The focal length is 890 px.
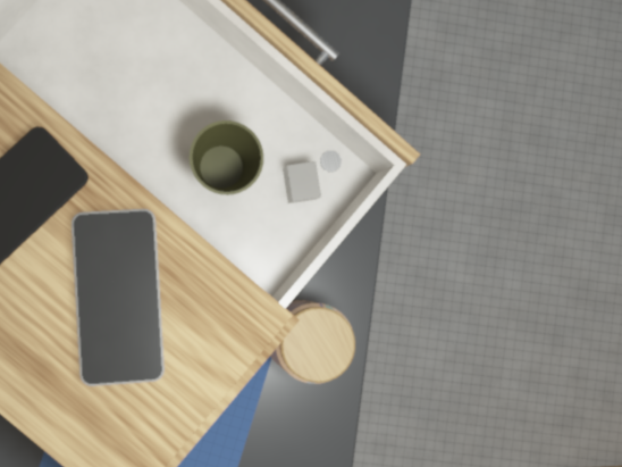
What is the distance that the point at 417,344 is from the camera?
1774mm

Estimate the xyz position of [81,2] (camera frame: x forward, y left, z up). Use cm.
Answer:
(89.3, 23.3, 23.4)

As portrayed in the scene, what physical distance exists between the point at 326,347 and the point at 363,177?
0.590ft

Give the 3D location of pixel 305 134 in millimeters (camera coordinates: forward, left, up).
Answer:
(926, 5, 102)

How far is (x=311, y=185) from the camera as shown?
0.891m

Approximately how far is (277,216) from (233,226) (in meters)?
0.047

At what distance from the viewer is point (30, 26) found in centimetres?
88.4

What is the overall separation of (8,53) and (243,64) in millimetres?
237

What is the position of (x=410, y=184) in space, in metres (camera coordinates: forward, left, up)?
(1.784, -0.197, 0.097)

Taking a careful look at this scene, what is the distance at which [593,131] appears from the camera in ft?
6.073

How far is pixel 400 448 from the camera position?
1.760 m

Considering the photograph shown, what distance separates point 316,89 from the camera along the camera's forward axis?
0.853 meters

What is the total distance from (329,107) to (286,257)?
16.4 centimetres

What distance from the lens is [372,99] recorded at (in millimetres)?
1058

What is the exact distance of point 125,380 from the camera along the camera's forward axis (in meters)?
0.779

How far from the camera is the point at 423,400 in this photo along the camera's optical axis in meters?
1.772
